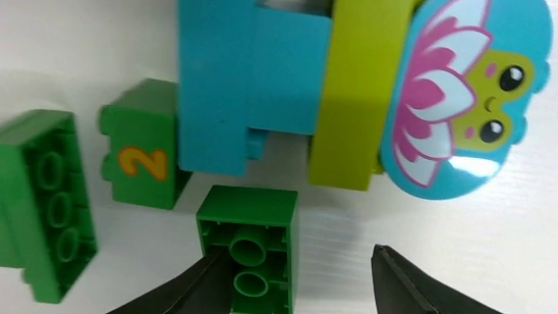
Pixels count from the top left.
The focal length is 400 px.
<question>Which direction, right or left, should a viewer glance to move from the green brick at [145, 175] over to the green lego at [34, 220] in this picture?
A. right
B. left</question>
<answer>B.</answer>
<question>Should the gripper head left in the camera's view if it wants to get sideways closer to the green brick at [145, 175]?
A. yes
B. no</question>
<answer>A.</answer>
